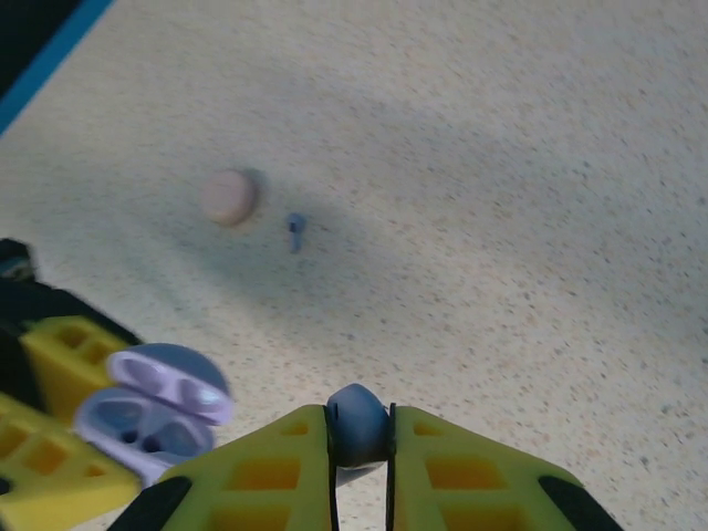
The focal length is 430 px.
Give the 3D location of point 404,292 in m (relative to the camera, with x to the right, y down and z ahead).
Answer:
(0.035, 0.016, 0.312)

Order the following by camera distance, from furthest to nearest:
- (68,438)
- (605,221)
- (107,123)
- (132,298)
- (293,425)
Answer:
(107,123) > (132,298) > (605,221) > (68,438) > (293,425)

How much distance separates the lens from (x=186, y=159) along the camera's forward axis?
1.379ft

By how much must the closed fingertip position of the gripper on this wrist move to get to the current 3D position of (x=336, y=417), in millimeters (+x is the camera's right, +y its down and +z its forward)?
(-5, -5, -6)

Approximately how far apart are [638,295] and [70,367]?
0.30 m

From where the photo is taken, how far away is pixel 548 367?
26.9cm

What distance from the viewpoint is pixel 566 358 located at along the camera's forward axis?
0.877 ft

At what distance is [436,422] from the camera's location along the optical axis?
0.08 m

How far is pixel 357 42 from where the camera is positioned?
1.333ft

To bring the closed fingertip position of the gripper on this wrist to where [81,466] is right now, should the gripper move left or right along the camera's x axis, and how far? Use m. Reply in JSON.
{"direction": "left", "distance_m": 0.091}

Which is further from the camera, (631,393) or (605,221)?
(605,221)

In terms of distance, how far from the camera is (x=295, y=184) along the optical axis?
37.2cm

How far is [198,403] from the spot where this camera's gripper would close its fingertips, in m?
0.09

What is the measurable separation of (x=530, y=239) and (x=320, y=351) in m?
0.17

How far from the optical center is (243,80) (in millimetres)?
434

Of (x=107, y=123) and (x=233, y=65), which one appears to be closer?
(x=233, y=65)

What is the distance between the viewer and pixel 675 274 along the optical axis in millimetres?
265

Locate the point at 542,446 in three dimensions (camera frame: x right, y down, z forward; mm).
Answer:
(111, 105, 256)

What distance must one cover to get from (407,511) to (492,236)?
0.27 meters

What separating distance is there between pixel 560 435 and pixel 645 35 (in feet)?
0.98

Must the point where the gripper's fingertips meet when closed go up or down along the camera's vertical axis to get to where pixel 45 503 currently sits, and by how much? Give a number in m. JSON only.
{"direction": "down", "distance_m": 0.036}

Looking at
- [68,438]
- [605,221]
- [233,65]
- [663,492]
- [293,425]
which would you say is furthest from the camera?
[233,65]

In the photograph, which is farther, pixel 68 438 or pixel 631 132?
pixel 631 132

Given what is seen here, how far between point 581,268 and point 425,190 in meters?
0.12

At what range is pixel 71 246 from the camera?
42.7 cm

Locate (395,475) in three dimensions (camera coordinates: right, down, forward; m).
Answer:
(0.006, 0.032, 0.067)

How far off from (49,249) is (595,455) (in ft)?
1.65
